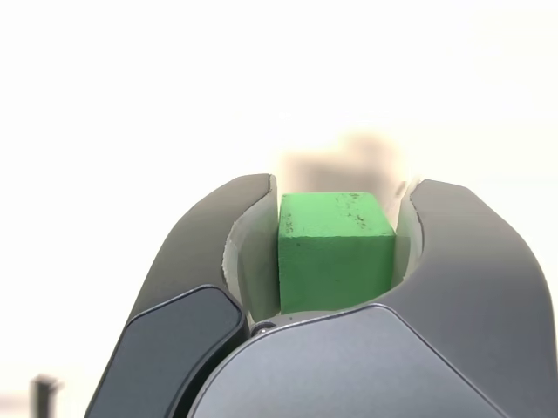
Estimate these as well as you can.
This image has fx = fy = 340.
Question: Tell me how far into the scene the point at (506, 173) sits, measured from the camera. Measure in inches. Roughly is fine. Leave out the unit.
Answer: 9

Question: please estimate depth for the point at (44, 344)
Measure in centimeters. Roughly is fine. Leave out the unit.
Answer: 32

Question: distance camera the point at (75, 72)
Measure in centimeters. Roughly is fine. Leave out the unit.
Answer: 22

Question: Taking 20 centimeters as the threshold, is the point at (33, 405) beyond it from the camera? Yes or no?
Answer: yes

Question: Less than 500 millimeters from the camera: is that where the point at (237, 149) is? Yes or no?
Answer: yes

